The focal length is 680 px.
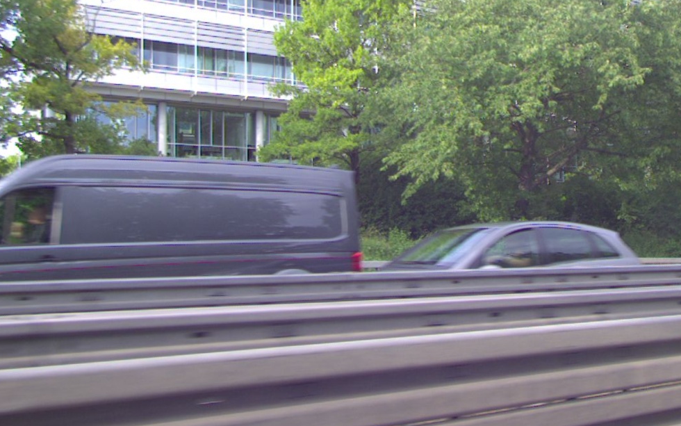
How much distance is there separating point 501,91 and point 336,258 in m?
10.2

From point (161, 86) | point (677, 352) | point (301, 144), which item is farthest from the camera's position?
point (161, 86)

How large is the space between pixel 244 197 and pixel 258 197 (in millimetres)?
199

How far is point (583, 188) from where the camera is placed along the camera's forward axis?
32258mm

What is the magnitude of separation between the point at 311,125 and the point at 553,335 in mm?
22859

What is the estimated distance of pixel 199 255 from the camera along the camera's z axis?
31.0ft

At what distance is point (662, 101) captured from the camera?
80.0ft

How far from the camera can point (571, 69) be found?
1846 cm

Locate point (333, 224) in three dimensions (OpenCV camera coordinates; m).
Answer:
(-0.10, 0.16, 10.45)

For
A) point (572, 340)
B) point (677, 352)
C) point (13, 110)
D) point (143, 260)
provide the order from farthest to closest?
point (13, 110) > point (143, 260) > point (677, 352) > point (572, 340)

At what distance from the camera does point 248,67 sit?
36.8m

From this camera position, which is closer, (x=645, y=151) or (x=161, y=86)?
(x=645, y=151)

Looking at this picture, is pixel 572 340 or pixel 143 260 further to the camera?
pixel 143 260

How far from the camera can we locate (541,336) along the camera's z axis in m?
2.85

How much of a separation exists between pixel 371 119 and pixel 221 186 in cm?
1334

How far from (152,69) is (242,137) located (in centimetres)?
585

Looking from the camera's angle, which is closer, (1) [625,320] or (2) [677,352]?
(1) [625,320]

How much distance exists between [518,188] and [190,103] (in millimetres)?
20402

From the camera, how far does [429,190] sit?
1158 inches

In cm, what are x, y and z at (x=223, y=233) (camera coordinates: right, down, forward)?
(-163, 27, 965)

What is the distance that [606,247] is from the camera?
29.2ft

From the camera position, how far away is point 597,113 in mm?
22343

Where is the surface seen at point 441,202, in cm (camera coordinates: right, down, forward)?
(442, -45, 2962)
